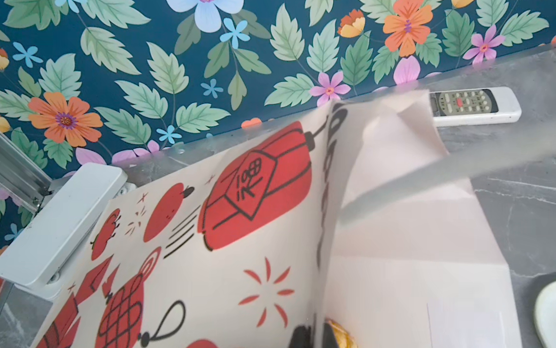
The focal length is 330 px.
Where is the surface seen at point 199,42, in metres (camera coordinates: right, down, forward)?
(-0.098, -0.157, 0.424)

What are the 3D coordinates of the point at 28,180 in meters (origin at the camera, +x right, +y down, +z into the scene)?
(-0.364, 0.007, 0.532)

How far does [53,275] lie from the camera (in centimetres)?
36.8

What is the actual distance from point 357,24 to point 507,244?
30.4 centimetres

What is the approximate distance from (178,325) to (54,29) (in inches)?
15.82

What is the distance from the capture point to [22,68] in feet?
1.403

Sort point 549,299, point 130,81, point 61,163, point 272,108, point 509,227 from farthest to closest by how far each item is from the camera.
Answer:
point 61,163 → point 272,108 → point 130,81 → point 509,227 → point 549,299

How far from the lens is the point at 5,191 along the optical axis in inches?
20.43

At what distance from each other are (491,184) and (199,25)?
0.383 metres

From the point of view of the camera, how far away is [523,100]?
1.260 ft

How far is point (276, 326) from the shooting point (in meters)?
0.100

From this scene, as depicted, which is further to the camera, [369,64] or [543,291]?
[369,64]

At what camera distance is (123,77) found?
1.465ft

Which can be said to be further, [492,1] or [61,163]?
[61,163]

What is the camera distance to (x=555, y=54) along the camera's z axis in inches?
16.43

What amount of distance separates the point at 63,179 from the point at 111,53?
230 mm

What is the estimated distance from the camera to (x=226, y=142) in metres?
0.495

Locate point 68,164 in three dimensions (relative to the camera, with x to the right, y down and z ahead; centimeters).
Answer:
(-31.1, -1.5, 53.5)

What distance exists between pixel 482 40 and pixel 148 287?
52.2 centimetres

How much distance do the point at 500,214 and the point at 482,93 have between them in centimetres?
15.9

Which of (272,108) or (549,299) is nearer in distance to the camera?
(549,299)

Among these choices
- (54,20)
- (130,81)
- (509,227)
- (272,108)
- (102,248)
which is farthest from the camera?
(272,108)

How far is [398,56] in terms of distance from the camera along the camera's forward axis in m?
0.457
